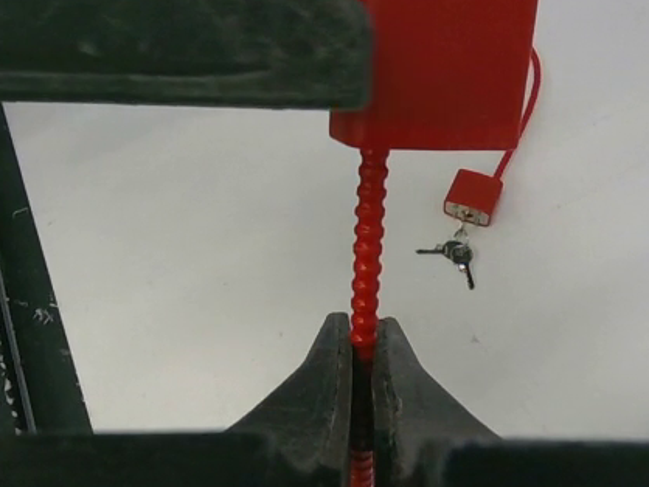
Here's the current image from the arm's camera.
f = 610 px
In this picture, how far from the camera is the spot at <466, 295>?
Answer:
The depth is 38.9cm.
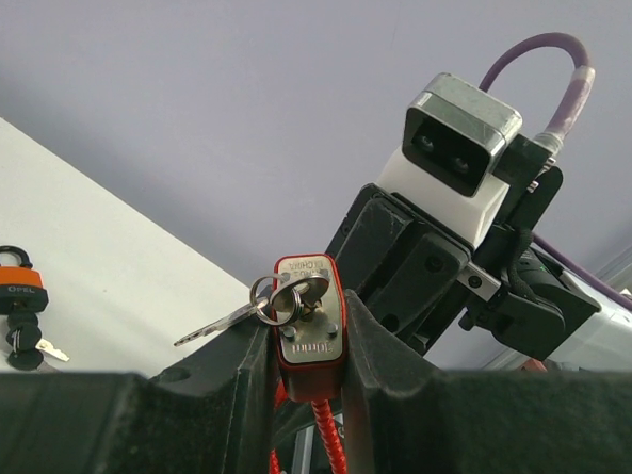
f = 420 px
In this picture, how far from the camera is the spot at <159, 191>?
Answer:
The depth is 64.2cm.
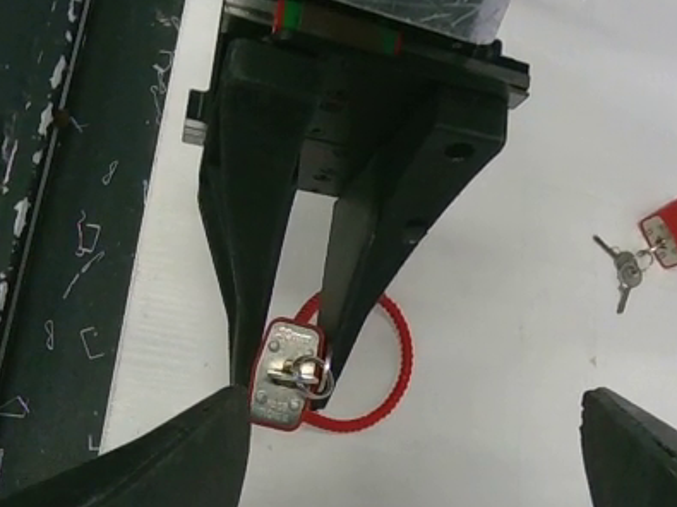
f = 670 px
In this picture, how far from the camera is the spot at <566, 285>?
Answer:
The depth is 36.0cm.
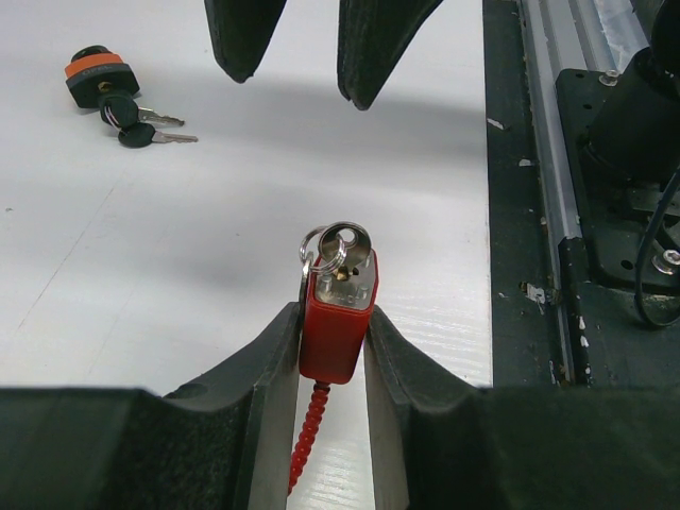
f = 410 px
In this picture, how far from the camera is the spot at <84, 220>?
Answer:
The depth is 24.8cm.
